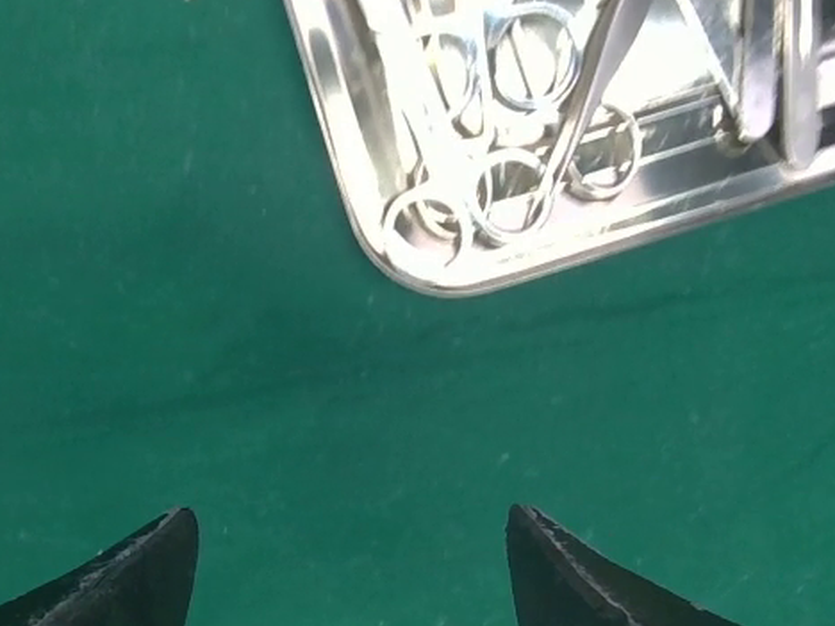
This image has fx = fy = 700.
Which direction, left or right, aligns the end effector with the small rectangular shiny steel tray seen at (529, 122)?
Going by the photo, right.
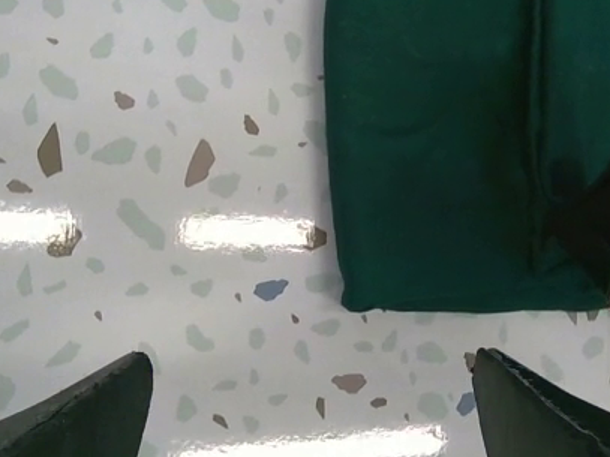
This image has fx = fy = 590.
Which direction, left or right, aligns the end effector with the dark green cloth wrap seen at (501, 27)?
Going by the photo, right.
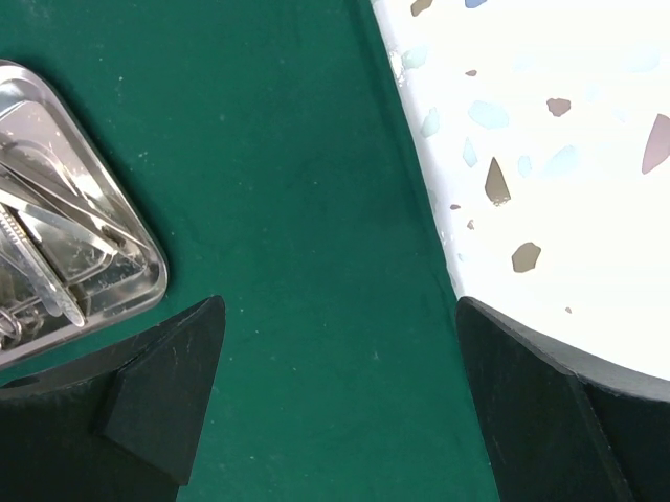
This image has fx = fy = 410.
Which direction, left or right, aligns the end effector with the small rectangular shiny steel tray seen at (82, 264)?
Going by the photo, left.
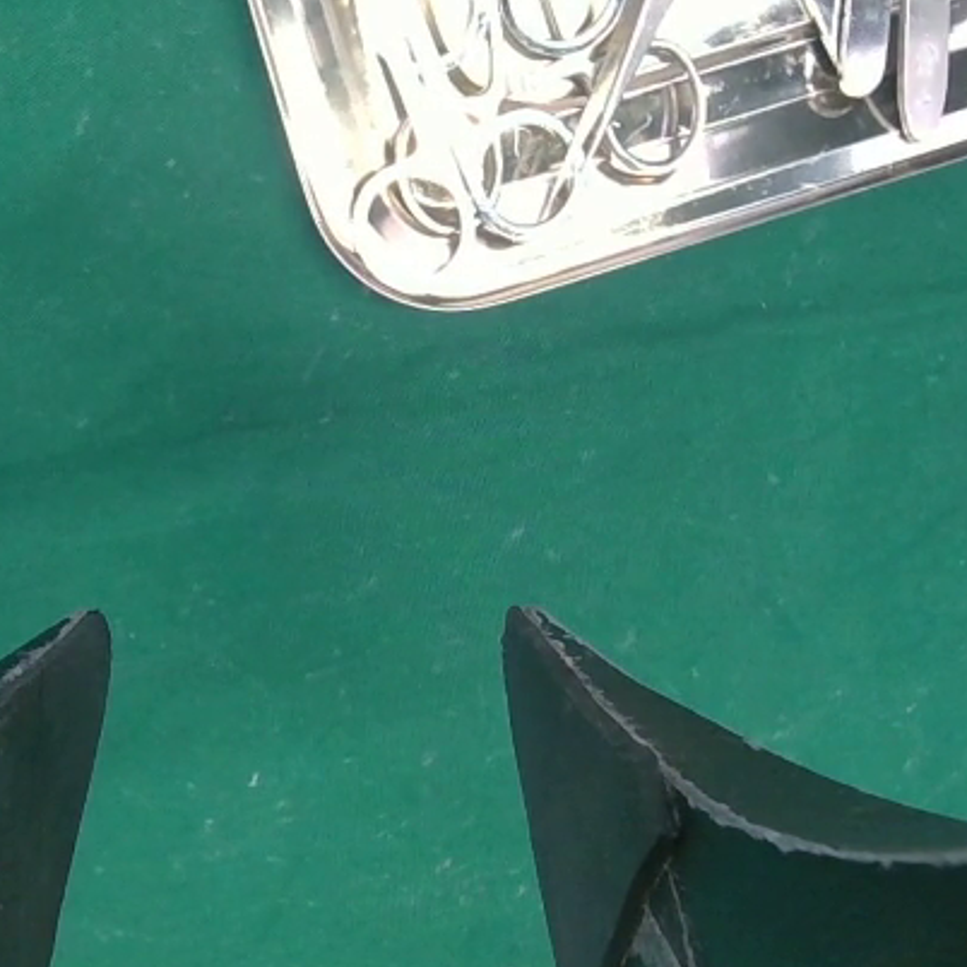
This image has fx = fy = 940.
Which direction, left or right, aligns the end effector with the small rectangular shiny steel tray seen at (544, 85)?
Going by the photo, right.
